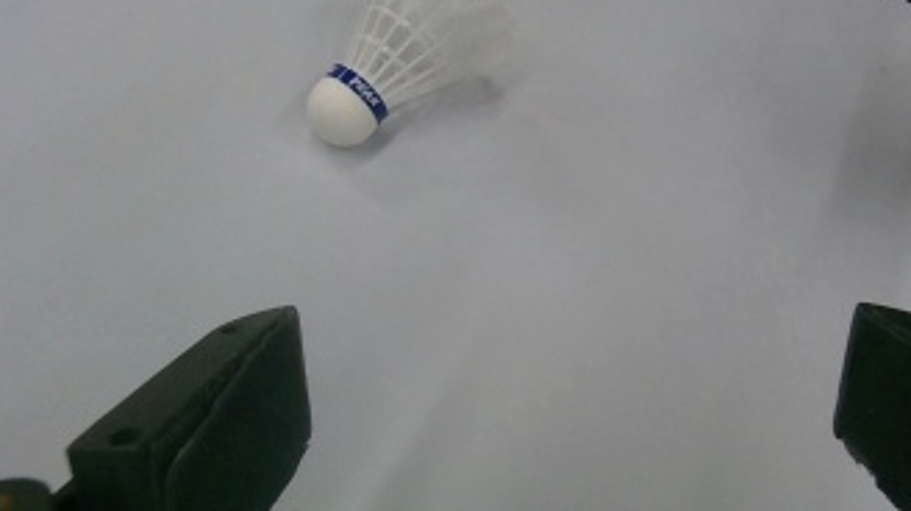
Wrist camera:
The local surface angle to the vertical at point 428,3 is 57 deg.
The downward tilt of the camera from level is 59 deg.
